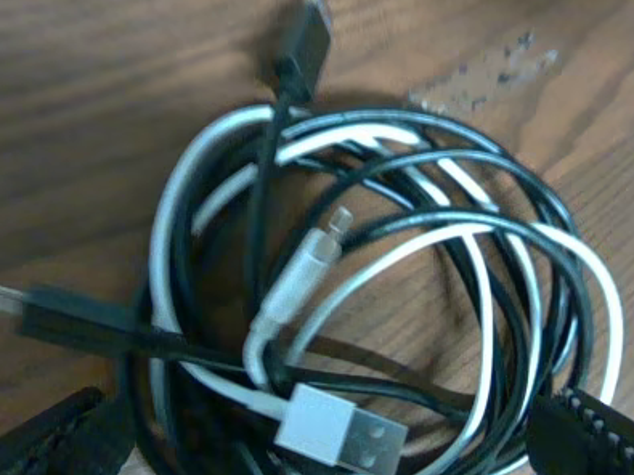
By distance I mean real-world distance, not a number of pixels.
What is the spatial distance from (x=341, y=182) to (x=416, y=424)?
0.07 meters

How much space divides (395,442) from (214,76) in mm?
107

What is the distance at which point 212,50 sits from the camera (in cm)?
14.9

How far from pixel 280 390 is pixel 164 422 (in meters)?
0.03

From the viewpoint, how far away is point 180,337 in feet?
0.38

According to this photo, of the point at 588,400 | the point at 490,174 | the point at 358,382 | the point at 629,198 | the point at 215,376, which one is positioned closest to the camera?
the point at 588,400

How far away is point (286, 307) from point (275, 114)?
0.05 metres

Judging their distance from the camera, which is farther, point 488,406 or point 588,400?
point 488,406

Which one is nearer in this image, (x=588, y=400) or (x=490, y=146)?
(x=588, y=400)

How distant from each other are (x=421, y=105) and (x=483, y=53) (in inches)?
1.54

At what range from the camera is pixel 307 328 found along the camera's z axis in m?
0.14

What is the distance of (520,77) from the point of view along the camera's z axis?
197 millimetres

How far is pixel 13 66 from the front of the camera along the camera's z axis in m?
0.13

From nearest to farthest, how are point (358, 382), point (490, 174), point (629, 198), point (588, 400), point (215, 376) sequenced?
point (588, 400)
point (215, 376)
point (358, 382)
point (490, 174)
point (629, 198)

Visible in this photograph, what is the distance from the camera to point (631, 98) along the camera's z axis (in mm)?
221

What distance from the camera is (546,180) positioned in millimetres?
192

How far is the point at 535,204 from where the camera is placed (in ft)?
0.53

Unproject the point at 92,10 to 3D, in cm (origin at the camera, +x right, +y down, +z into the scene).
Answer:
(-5.9, -6.0, 13.8)

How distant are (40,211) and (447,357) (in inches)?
4.72

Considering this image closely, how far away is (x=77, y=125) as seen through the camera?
0.13 m

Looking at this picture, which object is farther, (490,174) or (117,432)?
(490,174)

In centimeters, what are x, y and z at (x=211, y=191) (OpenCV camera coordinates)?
(-2.7, -1.2, 13.6)

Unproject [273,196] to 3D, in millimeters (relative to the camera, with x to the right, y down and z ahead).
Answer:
(-12, -12, 149)
